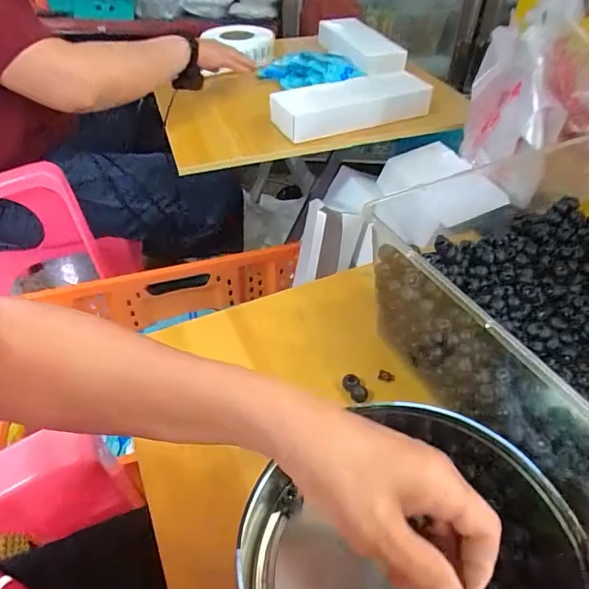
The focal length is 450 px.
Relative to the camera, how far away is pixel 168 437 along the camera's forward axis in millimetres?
289

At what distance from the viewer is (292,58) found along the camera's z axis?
98.1 centimetres

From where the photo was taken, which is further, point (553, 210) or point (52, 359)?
point (553, 210)

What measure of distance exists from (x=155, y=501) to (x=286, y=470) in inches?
5.76

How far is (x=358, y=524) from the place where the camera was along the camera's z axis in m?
0.219

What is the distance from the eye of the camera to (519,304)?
0.432m

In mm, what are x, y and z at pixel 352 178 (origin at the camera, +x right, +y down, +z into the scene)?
(110, -220, 850)

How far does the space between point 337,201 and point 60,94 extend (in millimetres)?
488

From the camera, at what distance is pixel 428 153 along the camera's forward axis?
0.787 m

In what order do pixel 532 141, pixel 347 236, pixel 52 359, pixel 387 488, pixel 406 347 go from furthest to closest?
pixel 347 236 → pixel 532 141 → pixel 406 347 → pixel 52 359 → pixel 387 488

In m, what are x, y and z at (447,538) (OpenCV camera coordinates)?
(0.088, 0.140, 0.257)

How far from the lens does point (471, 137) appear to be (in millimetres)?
673

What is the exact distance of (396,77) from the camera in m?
0.796

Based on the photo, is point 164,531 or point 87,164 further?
point 87,164

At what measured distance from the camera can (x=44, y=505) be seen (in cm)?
40.3

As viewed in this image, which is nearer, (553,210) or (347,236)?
(553,210)

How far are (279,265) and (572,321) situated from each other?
0.588m

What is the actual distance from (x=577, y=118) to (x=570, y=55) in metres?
0.071

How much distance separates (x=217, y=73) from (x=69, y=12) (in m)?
0.940

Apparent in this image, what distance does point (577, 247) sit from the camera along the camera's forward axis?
1.521 feet

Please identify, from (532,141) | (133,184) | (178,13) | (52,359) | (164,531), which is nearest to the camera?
(52,359)

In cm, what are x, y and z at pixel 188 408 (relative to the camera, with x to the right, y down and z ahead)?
(-6.1, 6.6, 25.8)

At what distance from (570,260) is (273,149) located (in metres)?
0.479
